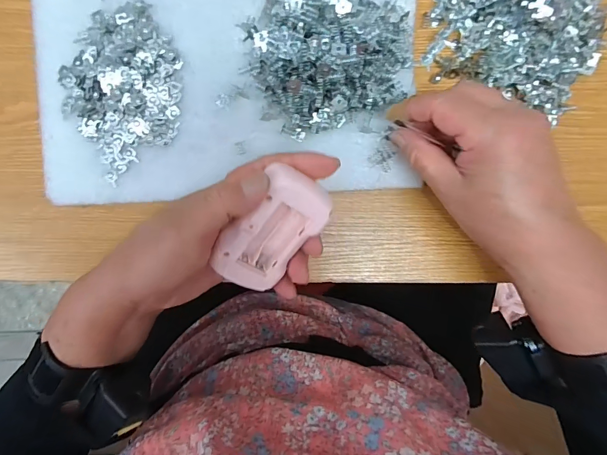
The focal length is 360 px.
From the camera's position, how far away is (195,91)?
285mm

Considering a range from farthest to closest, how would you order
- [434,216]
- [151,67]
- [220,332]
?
[220,332], [434,216], [151,67]

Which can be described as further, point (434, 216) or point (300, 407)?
point (434, 216)

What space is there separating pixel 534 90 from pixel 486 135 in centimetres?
12.3

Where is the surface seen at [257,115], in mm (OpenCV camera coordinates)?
(-38, -90, 289)

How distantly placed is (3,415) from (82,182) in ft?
0.634

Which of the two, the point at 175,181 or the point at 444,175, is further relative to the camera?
the point at 175,181

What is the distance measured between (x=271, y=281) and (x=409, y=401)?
14.4 cm

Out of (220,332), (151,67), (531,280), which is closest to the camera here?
(531,280)

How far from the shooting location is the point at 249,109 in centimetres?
28.8

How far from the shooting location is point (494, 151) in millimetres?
227

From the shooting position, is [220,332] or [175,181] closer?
[175,181]

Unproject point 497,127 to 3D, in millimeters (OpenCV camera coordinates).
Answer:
(113, -59, 224)

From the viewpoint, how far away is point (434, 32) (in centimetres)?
30.3

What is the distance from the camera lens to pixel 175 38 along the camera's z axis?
0.925 ft

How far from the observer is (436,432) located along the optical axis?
10.47 inches

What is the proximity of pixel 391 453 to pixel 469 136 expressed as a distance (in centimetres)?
20.7

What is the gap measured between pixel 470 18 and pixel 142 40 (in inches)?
10.11

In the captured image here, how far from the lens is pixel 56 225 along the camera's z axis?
296 mm

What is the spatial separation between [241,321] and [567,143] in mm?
336

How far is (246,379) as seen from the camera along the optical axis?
30.5 cm

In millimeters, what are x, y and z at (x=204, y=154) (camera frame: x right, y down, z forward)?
(-81, -60, 288)

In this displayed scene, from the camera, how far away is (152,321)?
26.9 cm
